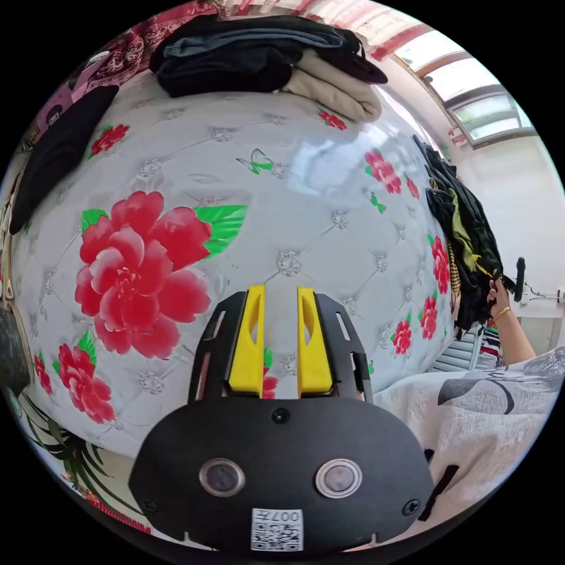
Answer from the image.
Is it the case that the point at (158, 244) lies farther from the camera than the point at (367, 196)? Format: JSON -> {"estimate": false}
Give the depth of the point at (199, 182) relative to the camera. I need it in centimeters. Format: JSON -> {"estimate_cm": 14.9}
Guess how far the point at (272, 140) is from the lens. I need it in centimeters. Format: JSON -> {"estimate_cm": 18.4}
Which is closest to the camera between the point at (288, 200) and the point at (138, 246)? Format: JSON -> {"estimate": "point at (138, 246)"}
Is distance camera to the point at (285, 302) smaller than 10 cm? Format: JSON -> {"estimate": false}
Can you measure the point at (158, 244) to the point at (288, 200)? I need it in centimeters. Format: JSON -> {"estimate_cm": 15.6}
